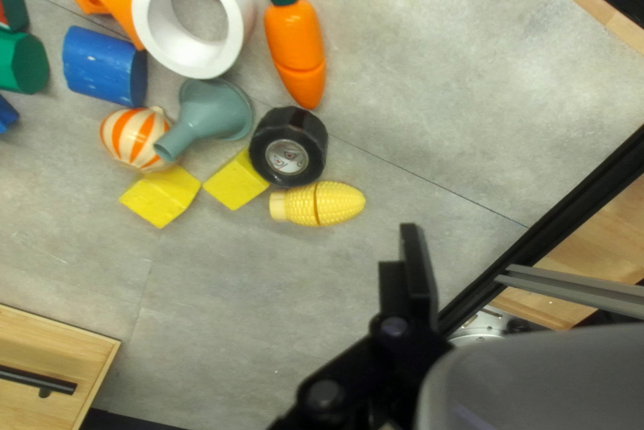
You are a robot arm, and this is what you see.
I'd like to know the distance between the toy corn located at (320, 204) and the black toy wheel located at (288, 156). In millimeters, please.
Straight line: 48 mm.
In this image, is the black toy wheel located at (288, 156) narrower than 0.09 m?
Yep
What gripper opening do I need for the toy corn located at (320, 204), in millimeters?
It's about 36 mm across.
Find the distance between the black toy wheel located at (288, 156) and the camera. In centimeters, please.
34.0 cm from the camera.
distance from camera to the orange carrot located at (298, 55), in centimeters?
Its depth is about 28.4 cm.
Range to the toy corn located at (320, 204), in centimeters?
About 36.7 cm from the camera.
